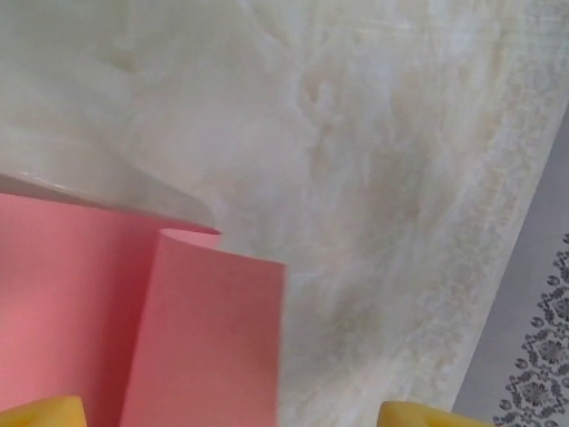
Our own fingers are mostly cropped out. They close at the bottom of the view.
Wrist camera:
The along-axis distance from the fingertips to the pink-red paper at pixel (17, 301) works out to 3.2 centimeters.
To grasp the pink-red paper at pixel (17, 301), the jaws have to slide left.
